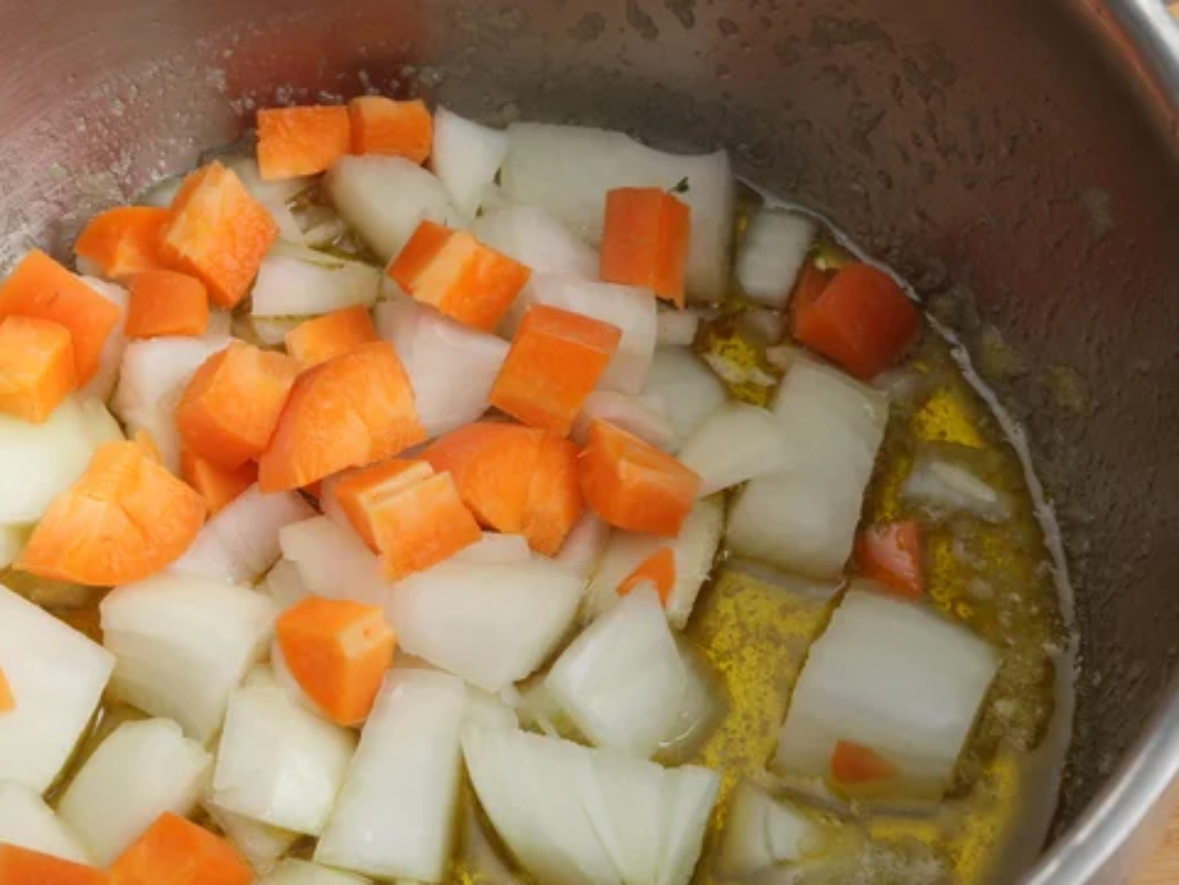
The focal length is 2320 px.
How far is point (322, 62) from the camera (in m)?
0.370
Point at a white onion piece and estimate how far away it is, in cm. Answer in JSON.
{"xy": [615, 165], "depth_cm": 36.9}
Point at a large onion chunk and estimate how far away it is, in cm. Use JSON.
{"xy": [38, 699], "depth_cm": 32.0}
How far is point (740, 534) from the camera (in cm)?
33.9
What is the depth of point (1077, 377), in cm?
34.6
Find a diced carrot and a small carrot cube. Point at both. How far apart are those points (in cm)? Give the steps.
Diced carrot: at (114, 522), depth ≈ 32.5 cm
Small carrot cube: at (342, 419), depth ≈ 32.9 cm
Offset across the image ≈ 3.5 cm
Depth offset = 32.9 − 32.5 = 0.4 cm
Distance = √(offset across the image² + depth offset²) = √(3.5² + 0.4²) = 3.5 cm
